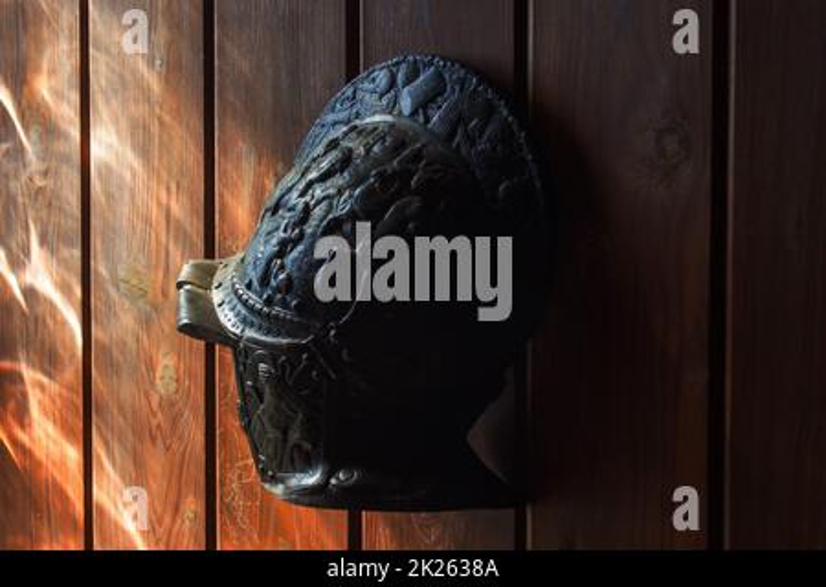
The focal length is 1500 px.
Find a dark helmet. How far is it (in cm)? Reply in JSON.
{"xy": [362, 347], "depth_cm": 108.4}
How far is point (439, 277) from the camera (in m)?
1.109
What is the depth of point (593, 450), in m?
1.203
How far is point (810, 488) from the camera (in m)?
1.153
